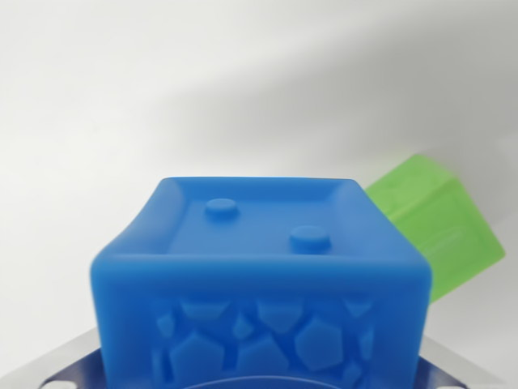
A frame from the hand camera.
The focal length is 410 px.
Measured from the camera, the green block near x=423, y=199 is 20.4 cm away.
